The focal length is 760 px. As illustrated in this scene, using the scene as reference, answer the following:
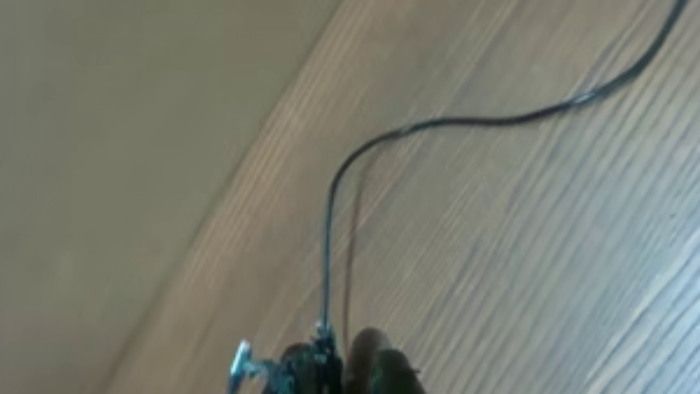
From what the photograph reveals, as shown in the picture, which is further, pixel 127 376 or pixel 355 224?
pixel 127 376

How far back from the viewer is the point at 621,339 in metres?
0.481

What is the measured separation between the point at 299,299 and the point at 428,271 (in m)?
0.127

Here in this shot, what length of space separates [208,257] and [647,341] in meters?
0.409

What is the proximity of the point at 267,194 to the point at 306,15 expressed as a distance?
16.7 cm

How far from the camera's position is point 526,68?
558 mm

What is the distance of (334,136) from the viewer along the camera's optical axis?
661mm

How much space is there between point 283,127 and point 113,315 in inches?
9.74

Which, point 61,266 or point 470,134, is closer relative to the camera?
point 470,134

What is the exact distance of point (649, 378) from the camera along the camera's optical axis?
467mm

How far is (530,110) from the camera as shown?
1.801 ft

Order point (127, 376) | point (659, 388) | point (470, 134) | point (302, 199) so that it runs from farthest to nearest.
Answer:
point (127, 376) → point (302, 199) → point (470, 134) → point (659, 388)

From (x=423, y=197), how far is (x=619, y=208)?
0.154 metres

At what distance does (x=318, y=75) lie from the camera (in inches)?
27.09

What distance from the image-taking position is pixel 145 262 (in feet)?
2.404

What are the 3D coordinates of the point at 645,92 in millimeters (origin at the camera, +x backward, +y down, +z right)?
(-499, -70, 198)

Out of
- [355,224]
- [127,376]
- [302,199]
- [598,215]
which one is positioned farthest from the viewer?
[127,376]

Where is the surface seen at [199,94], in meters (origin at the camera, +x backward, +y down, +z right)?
(-0.654, -0.090, -0.130)

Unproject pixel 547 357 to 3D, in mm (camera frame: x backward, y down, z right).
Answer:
(-509, 104, 130)

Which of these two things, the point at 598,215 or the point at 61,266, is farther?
the point at 61,266

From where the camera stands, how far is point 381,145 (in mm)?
628

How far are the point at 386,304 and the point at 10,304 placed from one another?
327mm

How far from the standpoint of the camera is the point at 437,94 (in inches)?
23.78
